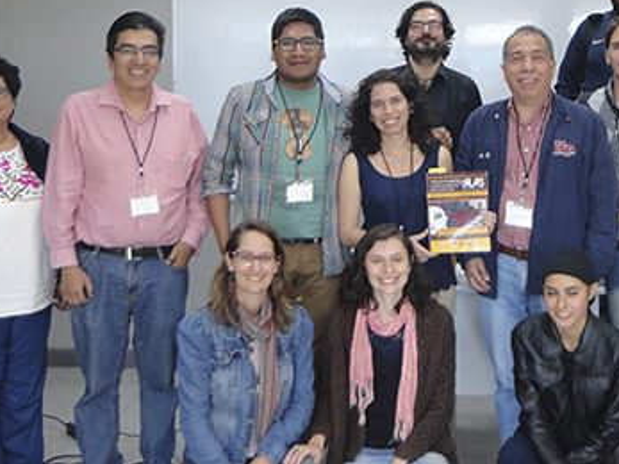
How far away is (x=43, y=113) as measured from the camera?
533 centimetres

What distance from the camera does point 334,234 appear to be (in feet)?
10.6

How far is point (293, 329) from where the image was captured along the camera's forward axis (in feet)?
9.41

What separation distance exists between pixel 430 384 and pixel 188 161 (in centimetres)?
125

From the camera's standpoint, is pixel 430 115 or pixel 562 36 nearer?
pixel 430 115

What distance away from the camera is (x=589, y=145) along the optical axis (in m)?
3.10

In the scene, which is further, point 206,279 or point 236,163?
point 206,279

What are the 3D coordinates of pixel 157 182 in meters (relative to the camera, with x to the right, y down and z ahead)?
(-0.56, -0.18, 3.25)

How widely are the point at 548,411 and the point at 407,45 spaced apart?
1690 millimetres

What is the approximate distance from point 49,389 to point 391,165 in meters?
2.79

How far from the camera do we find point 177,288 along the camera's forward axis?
3317mm

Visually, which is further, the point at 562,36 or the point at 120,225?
the point at 562,36

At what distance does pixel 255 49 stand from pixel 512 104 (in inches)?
90.8

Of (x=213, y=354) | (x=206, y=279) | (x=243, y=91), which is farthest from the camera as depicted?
(x=206, y=279)

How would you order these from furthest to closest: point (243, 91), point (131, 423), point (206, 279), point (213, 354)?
1. point (206, 279)
2. point (131, 423)
3. point (243, 91)
4. point (213, 354)

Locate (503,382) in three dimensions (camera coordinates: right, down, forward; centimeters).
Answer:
(73, 57, 329)

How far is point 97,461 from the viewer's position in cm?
334

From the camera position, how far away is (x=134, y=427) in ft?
14.3

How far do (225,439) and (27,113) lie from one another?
3.22 metres

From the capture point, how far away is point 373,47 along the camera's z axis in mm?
5195

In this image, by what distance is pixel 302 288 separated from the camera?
326cm

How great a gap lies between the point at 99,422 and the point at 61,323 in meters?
2.29

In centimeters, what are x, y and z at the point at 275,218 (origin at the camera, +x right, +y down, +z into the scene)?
(-13, -5, 326)
